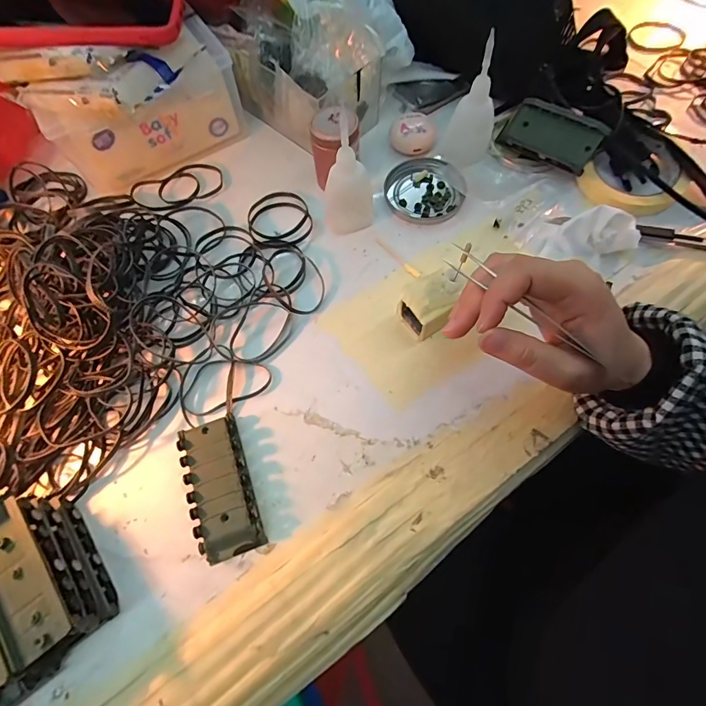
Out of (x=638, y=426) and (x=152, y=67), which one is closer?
(x=638, y=426)

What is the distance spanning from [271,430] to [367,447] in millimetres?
77

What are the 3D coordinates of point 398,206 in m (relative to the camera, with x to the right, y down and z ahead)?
(0.045, -0.146, 0.401)

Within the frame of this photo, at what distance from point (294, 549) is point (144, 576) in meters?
0.11

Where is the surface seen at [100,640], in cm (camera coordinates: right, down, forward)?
(-16.9, 19.2, 26.9)

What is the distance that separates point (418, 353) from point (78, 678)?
323 millimetres

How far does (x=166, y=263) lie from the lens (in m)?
0.38

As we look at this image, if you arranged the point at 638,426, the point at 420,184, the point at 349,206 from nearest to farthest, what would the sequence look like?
the point at 638,426 → the point at 349,206 → the point at 420,184

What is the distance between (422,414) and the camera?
0.32 meters

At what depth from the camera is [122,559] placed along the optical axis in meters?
0.29

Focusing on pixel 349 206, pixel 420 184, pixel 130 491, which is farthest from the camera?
pixel 420 184

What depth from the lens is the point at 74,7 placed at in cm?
41.4

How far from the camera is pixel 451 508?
11.44 inches

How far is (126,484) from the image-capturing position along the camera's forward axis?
0.31m

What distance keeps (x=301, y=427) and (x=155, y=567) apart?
5.52 inches

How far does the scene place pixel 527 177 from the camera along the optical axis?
397 mm

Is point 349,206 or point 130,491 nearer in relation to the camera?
point 130,491

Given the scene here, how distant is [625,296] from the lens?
1.173ft

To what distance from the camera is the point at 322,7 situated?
15.04 inches

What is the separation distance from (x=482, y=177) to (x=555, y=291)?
0.23 m

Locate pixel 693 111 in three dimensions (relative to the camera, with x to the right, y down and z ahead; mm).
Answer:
(369, -261, 436)

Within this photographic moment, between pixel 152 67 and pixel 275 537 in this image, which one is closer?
pixel 275 537

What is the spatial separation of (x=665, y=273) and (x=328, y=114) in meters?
0.33
